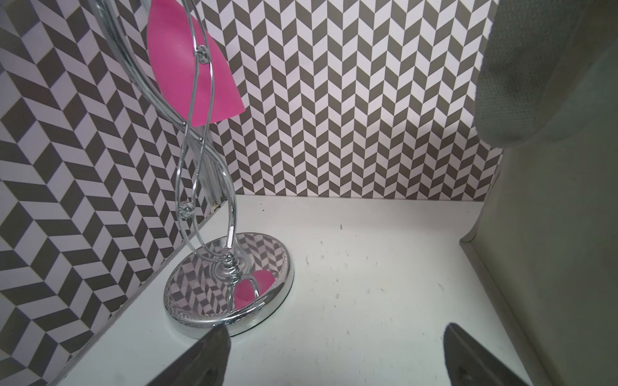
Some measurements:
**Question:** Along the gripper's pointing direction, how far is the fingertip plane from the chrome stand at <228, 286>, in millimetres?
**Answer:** 137 millimetres.

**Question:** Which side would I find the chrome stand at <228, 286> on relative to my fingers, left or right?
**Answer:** Left.

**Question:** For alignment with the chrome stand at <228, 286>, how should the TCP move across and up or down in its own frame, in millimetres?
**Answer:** Left: 115 millimetres / down: 129 millimetres.

